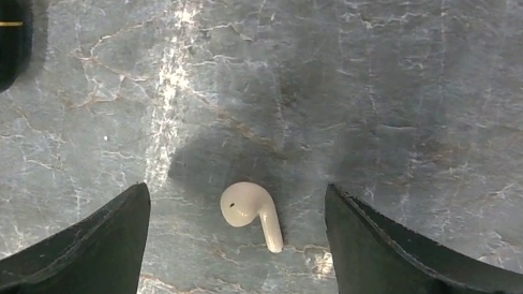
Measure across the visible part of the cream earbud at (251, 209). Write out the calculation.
Actual size ~ 2.5 cm
Endpoints: (224, 191), (280, 228)
Size in pixels = sqrt((280 - 224)**2 + (228 - 191)**2) = 67 px
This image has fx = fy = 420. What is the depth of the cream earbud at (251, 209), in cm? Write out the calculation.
Distance = focal length * actual size / size in pixels = 420 * 2.5 / 67 = 15.7 cm
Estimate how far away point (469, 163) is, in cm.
14.0
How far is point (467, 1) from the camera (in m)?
0.13
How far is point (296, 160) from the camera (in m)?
0.15
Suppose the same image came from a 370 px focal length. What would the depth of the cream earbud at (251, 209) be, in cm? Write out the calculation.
Distance = focal length * actual size / size in pixels = 370 * 2.5 / 67 = 13.8 cm
